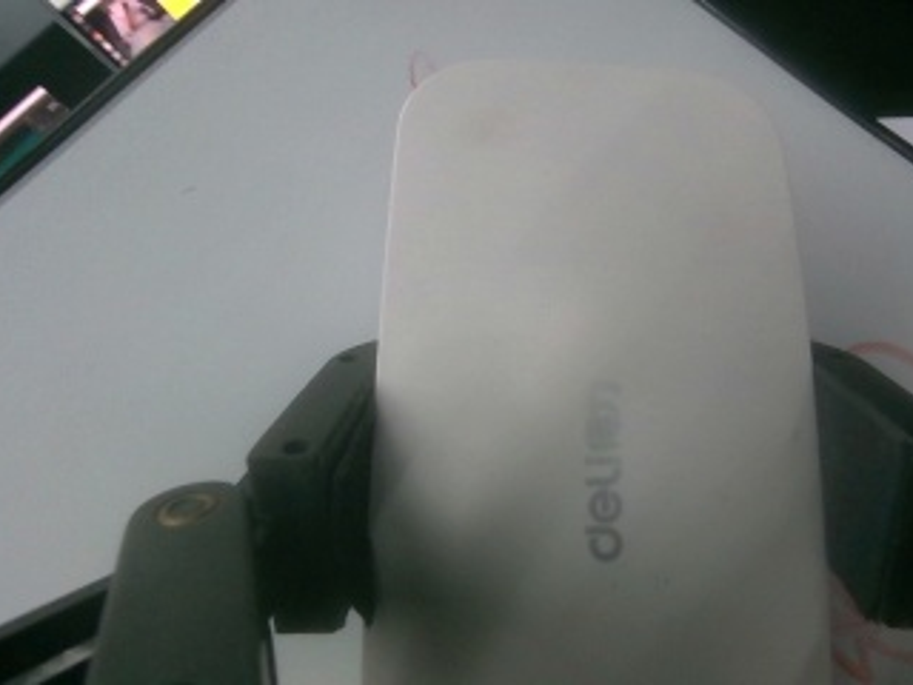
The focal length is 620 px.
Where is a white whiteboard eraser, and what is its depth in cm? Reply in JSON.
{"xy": [597, 506], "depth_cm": 7.8}
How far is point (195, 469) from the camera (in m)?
0.113
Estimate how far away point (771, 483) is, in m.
0.080
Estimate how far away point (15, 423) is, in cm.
11.1
